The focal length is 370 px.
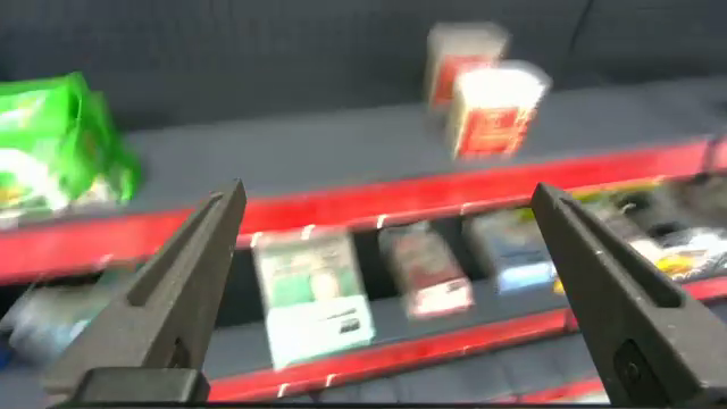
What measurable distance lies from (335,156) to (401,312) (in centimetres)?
42.3

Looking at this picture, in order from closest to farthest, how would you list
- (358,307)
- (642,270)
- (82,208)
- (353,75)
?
1. (642,270)
2. (82,208)
3. (353,75)
4. (358,307)

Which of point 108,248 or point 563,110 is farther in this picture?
point 563,110

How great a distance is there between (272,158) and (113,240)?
166mm

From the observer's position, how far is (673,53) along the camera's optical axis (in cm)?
66.1

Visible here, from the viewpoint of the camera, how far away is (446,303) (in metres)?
0.712

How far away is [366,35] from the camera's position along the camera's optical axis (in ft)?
1.877

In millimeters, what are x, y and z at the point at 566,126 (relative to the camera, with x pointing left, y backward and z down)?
(-253, -457, -104)

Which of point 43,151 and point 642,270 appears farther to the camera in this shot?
point 43,151

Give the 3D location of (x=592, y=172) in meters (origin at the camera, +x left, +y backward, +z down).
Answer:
(-0.261, -0.417, -0.043)

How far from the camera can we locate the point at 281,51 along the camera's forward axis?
56.0 centimetres

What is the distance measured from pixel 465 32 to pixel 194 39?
0.372 metres

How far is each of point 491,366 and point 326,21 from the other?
0.975 meters

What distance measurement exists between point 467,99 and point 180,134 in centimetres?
32.1

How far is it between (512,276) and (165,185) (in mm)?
664

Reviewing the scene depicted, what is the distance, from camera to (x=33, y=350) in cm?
55.8

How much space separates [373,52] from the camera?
59.0 cm

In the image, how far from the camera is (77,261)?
13.46 inches

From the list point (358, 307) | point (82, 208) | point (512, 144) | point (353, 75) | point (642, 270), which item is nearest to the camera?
point (642, 270)

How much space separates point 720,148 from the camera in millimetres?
440

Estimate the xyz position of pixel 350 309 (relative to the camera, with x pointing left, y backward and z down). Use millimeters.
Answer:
(20, -666, 177)

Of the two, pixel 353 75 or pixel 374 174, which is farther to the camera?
pixel 353 75

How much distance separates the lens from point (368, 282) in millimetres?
775
